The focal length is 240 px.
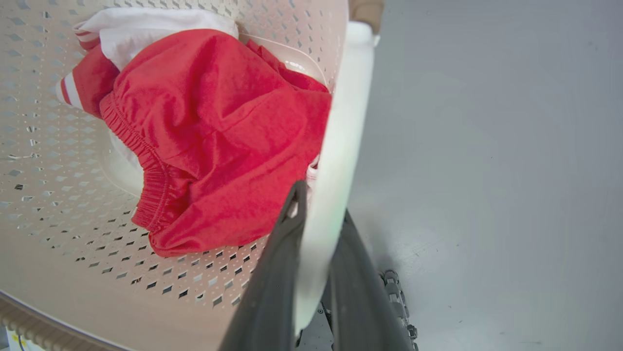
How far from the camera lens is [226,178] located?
200 mm

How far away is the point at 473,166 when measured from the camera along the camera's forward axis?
398mm

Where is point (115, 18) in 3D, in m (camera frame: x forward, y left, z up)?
(0.229, 0.195, 0.155)

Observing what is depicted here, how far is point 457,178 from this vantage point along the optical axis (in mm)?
402

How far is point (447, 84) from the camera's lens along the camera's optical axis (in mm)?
386

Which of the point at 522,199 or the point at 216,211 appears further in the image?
the point at 522,199

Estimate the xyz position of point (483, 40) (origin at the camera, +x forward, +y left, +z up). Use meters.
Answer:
(0.368, -0.277, 0.211)

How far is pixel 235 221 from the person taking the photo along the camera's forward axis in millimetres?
190

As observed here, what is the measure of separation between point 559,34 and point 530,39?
0.043 meters

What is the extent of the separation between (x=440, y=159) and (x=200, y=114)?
0.372m

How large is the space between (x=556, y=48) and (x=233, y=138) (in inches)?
19.66

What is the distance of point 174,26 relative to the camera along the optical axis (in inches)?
9.35

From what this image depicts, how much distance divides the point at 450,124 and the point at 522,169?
144mm

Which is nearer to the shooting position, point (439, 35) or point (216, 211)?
point (216, 211)

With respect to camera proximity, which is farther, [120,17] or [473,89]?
[473,89]

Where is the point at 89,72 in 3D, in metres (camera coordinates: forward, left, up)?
(0.221, 0.213, 0.097)

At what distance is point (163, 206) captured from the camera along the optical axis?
0.683ft

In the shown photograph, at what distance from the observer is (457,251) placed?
41.9cm

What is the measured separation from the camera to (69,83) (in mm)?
218

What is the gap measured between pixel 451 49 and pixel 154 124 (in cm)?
43.0

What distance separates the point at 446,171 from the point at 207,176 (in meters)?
0.376
